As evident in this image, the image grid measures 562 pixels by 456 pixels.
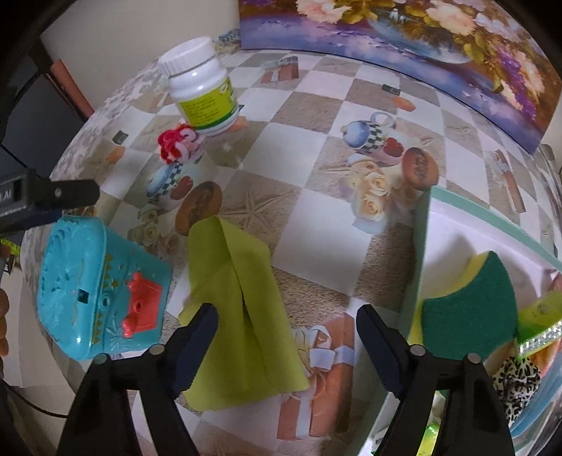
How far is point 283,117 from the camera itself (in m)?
0.20

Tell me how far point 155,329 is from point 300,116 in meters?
0.23

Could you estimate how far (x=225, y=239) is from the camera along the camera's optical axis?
5.38 inches

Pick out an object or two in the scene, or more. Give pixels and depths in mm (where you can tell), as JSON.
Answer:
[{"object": "turquoise plastic box", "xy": [95, 291]}, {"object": "folded green cloth", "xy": [242, 312], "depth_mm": 133}]

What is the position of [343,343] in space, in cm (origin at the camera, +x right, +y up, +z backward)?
(3.9, -6.5, -13.0)

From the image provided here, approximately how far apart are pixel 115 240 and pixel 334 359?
15.3 centimetres

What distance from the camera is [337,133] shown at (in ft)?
0.60

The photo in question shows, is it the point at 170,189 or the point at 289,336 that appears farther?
the point at 170,189

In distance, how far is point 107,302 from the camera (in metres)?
0.08

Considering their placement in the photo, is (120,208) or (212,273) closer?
(212,273)

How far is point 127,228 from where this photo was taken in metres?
0.18

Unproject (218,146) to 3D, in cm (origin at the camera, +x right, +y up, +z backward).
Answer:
(-6.7, 10.1, -19.3)

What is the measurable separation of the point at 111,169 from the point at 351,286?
31.0cm

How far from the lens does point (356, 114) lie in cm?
18.9

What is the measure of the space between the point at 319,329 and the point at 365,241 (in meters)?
0.07

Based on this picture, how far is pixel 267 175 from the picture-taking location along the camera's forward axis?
17.5 centimetres

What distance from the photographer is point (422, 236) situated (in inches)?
4.70

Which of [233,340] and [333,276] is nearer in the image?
[233,340]
